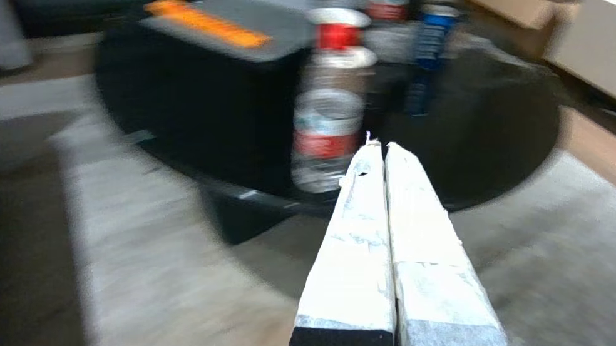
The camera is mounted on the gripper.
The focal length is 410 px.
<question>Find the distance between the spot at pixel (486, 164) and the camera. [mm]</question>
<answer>Approximately 598 millimeters.</answer>
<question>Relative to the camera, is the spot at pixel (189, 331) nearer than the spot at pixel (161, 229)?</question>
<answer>Yep.</answer>
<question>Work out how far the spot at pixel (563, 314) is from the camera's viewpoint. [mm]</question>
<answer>Approximately 899 millimeters.</answer>
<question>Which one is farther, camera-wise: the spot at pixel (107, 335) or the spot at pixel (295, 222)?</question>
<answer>The spot at pixel (295, 222).</answer>
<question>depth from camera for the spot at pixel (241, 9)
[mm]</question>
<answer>Approximately 966 millimeters.</answer>
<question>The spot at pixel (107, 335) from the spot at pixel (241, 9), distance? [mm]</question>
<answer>Approximately 751 millimeters.</answer>
